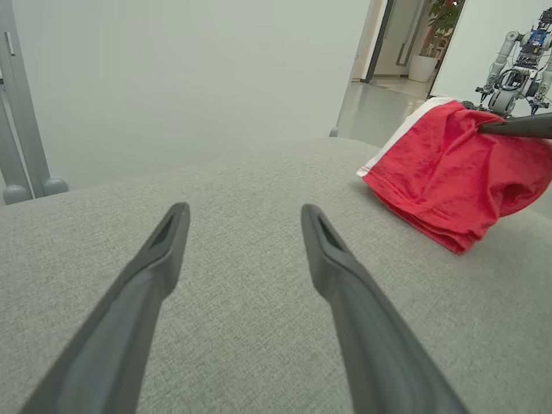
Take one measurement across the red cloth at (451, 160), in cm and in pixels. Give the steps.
Actual size ≈ 13.7 cm
Edges: (409, 128), (517, 210)
Size in the image = √((517 − 409)² + (210 − 128)²) = 136 px
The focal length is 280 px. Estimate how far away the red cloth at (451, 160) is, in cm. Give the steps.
Distance from the camera = focal length × actual size ÷ size in the image = 280 × 13.7 ÷ 136 = 28.2 cm
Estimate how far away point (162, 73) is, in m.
0.606
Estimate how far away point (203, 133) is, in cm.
74.2
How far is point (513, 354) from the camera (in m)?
0.189
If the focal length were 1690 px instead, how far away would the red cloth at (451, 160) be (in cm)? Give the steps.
Distance from the camera = focal length × actual size ÷ size in the image = 1690 × 13.7 ÷ 136 = 170.2 cm
